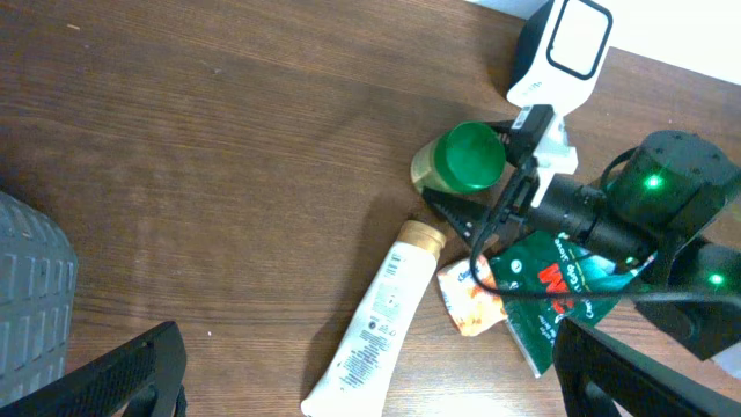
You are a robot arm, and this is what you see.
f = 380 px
Prompt: Does moving the grey perforated basket at x=37, y=254 to the image centre require decreasing its x-coordinate?
Response: No

Prompt: Is the grey perforated basket at x=37, y=254's pixel x-coordinate greater than half the image width?
Response: No

